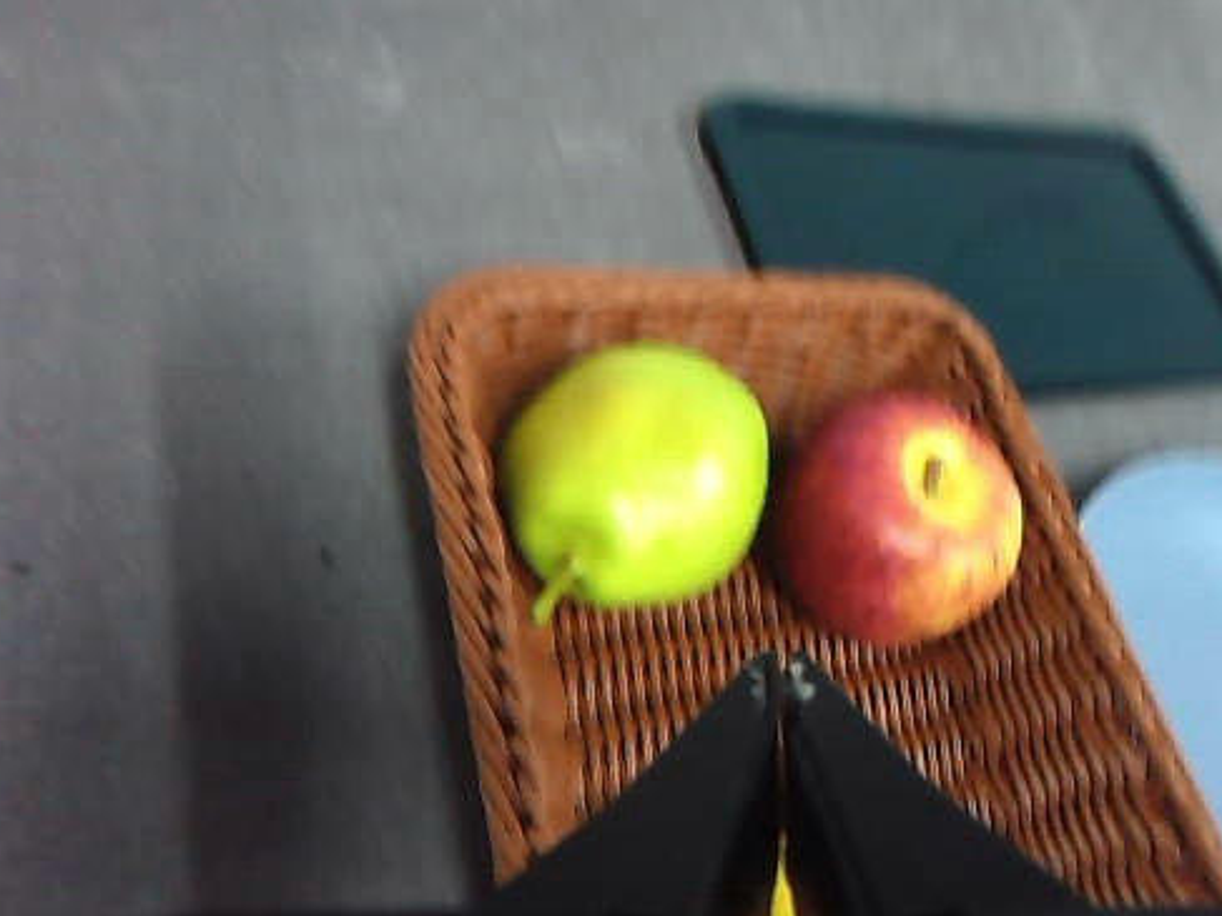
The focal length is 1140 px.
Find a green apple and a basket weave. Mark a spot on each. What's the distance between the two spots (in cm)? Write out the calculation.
Green apple: pixel (631, 465), depth ~ 29.2 cm
Basket weave: pixel (1022, 711), depth ~ 35.8 cm
Gap across the image ~ 13.8 cm
Depth gap = 35.8 - 29.2 = 6.6 cm
Straight-line distance = sqrt(gap across the image**2 + depth gap**2) = sqrt(13.8**2 + 6.6**2) = 15.3 cm
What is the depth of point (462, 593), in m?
0.272
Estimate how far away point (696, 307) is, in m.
0.354
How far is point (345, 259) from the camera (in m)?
0.388
